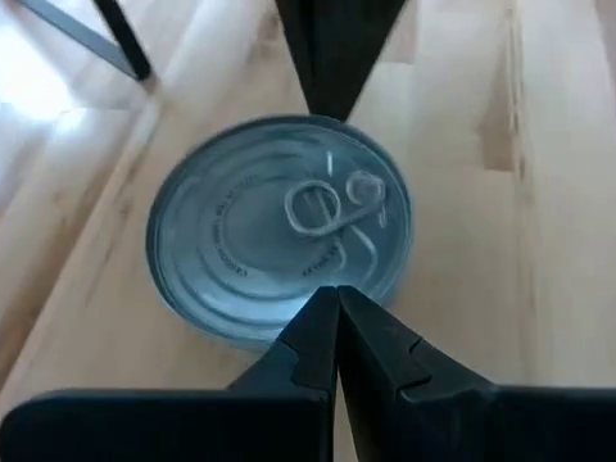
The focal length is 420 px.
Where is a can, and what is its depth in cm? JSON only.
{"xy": [280, 220], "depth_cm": 13.1}
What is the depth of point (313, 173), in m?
0.137
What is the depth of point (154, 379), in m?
0.143
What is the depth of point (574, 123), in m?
0.178
